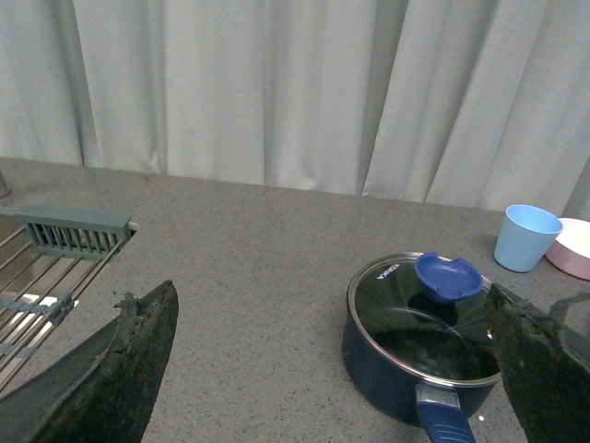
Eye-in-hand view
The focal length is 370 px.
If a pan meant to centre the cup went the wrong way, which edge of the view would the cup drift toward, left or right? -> right
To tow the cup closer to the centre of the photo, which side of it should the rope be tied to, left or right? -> left
